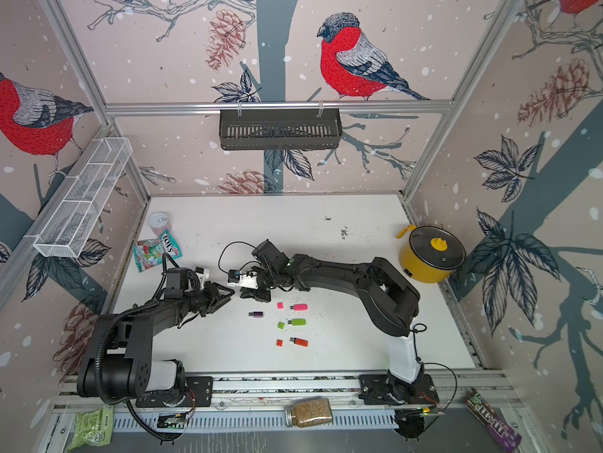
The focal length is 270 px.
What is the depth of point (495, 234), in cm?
76.8
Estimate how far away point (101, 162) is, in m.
0.898
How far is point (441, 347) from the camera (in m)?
0.825
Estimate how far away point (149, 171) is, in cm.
117.7
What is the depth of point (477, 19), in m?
0.776
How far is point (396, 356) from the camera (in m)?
0.602
